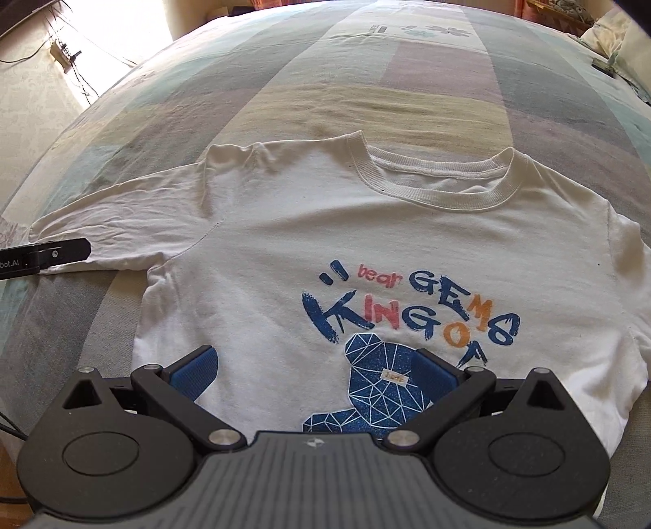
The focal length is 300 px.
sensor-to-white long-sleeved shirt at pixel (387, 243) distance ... 22.0 centimeters
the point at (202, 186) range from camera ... 29.2 centimeters
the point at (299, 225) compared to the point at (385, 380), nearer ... the point at (385, 380)
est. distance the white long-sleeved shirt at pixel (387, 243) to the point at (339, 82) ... 28.3 centimeters
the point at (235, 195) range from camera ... 27.3 centimeters
